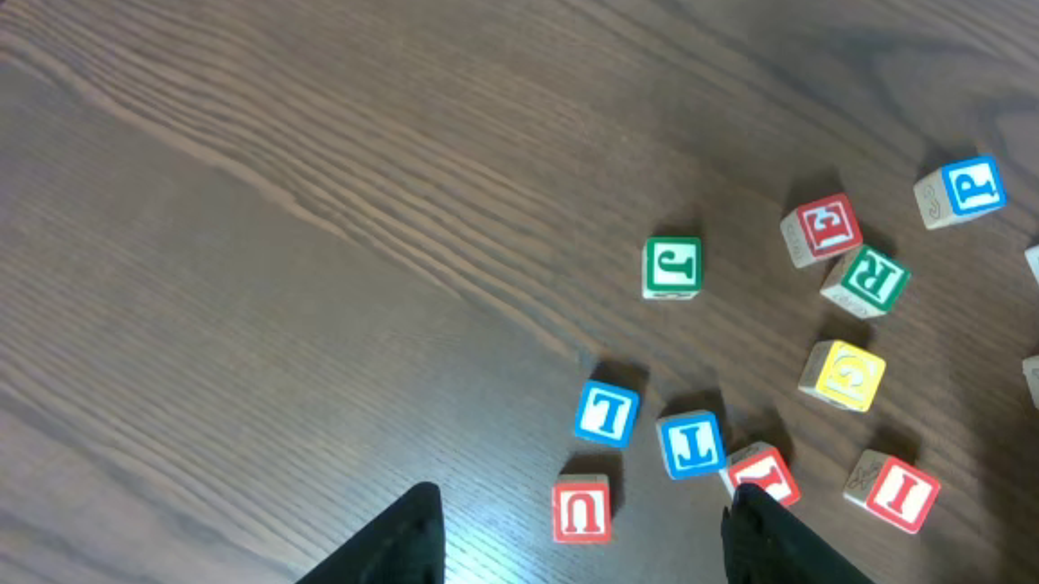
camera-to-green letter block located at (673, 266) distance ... 13 in
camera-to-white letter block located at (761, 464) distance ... 12 in
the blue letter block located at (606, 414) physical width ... 1 in
